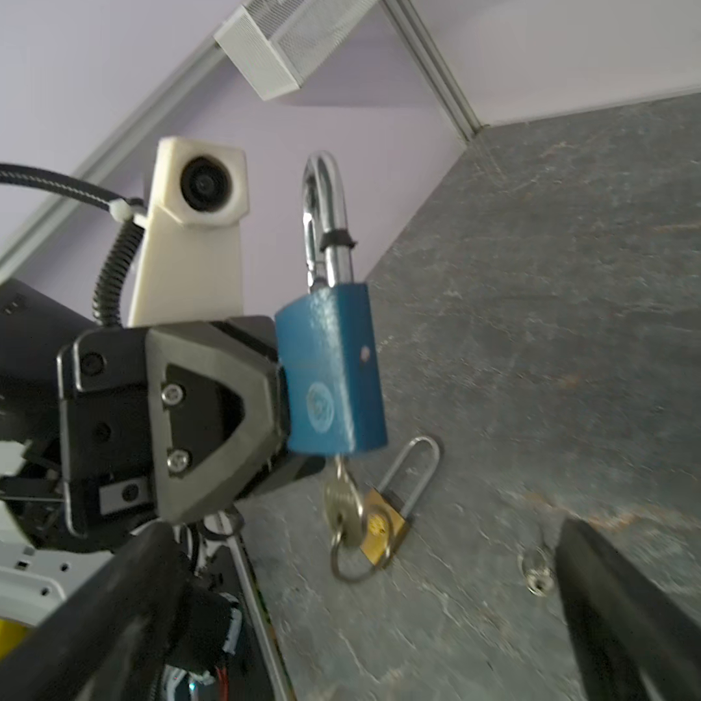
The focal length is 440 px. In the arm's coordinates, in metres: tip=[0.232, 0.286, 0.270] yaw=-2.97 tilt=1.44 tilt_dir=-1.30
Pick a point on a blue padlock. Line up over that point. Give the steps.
Blue padlock: at (327, 339)
Spot straight below the gripper: below the picture
Gap right in the picture ≈ 0.014 m
Gap up in the picture ≈ 0.027 m
Picture right, in the arm's axes = (cos(yaw), sin(yaw)) = (cos(-2.97), sin(-2.97)) = (-0.985, -0.171)
Picture up, in the arm's axes = (-sin(yaw), cos(yaw)) = (0.171, -0.985)
Move = gap right · picture right + gap up · picture up = 0.014 · (-0.985, -0.171) + 0.027 · (0.171, -0.985) = (-0.009, -0.029) m
New position = tip + move = (0.232, 0.286) + (-0.009, -0.029) = (0.223, 0.257) m
Distance to move = √((-0.009)² + (-0.029)²) = 0.030 m
Lined up before the move (within 0.02 m)? 0.030 ≥ 0.02, so no
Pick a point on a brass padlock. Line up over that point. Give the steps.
Brass padlock: at (387, 520)
Spot straight below the gripper: below the picture
Gap right in the picture ≈ -0.162 m
Gap up in the picture ≈ 0.161 m
Picture right, in the arm's axes = (cos(yaw), sin(yaw)) = (cos(-2.97), sin(-2.97)) = (-0.985, -0.171)
Picture up, in the arm's axes = (-sin(yaw), cos(yaw)) = (0.171, -0.985)
Move = gap right · picture right + gap up · picture up = -0.162 · (-0.985, -0.171) + 0.161 · (0.171, -0.985) = (0.187, -0.131) m
New position = tip + move = (0.232, 0.286) + (0.187, -0.131) = (0.419, 0.155) m
Distance to move = √(0.187² + (-0.131)²) = 0.228 m
Lined up before the move (within 0.02 m)? 0.228 ≥ 0.02, so no
